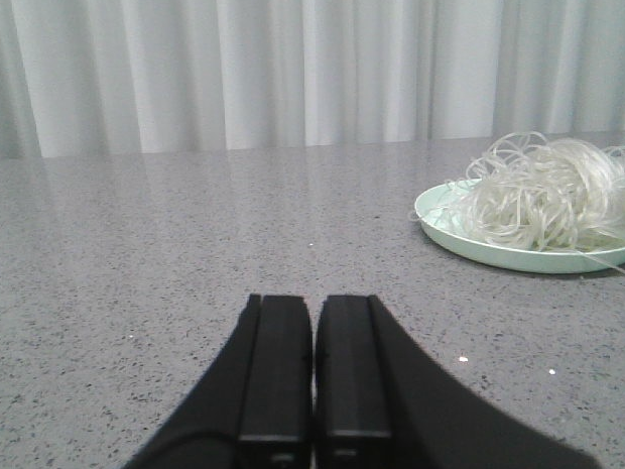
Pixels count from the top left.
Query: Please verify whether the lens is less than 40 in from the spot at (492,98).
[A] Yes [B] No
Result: A
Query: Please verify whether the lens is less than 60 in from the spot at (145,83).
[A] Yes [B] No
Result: A
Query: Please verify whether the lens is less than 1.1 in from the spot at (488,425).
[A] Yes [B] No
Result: B
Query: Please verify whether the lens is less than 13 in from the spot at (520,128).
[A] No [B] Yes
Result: A
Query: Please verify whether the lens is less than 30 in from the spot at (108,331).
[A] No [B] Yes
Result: B
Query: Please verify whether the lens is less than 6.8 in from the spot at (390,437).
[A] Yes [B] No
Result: A
